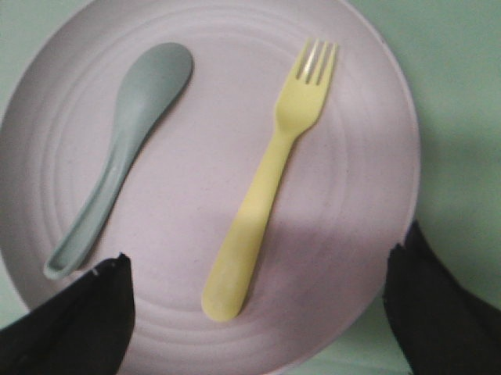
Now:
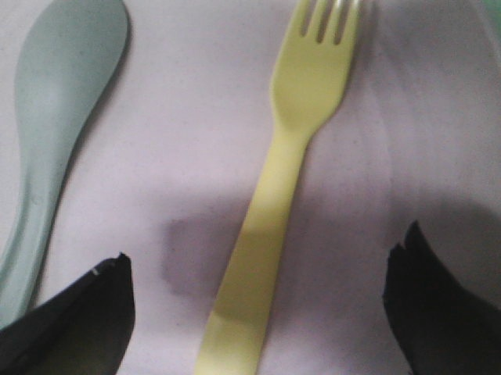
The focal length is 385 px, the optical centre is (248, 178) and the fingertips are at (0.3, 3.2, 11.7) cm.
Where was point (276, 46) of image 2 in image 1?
[281, 84]
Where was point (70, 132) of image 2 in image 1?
[146, 124]
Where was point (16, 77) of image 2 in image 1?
[120, 87]
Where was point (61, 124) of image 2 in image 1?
[142, 118]
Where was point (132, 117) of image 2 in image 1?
[185, 121]
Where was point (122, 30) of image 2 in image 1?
[188, 67]
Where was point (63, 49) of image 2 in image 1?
[153, 74]
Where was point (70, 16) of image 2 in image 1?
[160, 56]
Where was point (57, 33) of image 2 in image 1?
[151, 64]
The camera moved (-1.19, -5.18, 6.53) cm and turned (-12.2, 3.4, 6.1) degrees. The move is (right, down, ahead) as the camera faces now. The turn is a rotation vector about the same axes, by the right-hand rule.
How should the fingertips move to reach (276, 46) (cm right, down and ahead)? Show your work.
Same point in image 1: (281, 84)
Lens distortion: small
Corrected for the turn = (281, 84) rotated by (12.2, -3.4, -6.1) degrees = (244, -11)
Parallax in y = -11 - 46 = -57 px
Pixels from centre = -11 - 178 = -189 px
Depth = (focal length × move down - pixels from centre × move ahead) / parallax = (385 × (-5.18) - (-189) × 6.53) / (-57) = (-1994.3 - (-1234.17)) / (-57) = -760.13 / (-57) = 13.3 cm
Right of the camera = (x - centre x) × depth / focal length = (276 - 248) × 13.3 / 385 = 1.0 cm
Down from the camera = (y - centre y) × depth / focal length = (46 - 178) × 13.3 / 385 = -4.6 cm
Offset = (right, down, depth) - fingertips = (1.0, -4.6, 13.3) - (0.3, 3.2, 11.7) = (0.7, -7.8, 1.6) cm
Would the fingertips close on that exact spot? no
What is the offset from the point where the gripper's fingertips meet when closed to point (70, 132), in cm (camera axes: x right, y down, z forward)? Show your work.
Same point in image 1: (146, 124)
Lens distortion: small
Corrected for the turn = (146, 124) rotated by (12.2, -3.4, -6.1) degrees = (105, 48)
Parallax in y = 48 - 132 = -84 px
Pixels from centre = 48 - 178 = -130 px
Depth = (focal length × move down - pixels from centre × move ahead) / parallax = (385 × (-5.18) - (-130) × 6.53) / (-84) = (-1994.3 - (-848.9)) / (-84) = -1145.4 / (-84) = 13.6 cm
Right of the camera = (x - centre x) × depth / focal length = (70 - 248) × 13.6 / 385 = -6.3 cm
Down from the camera = (y - centre y) × depth / focal length = (132 - 178) × 13.6 / 385 = -1.6 cm
Offset = (right, down, depth) - fingertips = (-6.3, -1.6, 13.6) - (0.3, 3.2, 11.7) = (-6.6, -4.8, 1.9) cm
Would the fingertips close on that exact spot? no
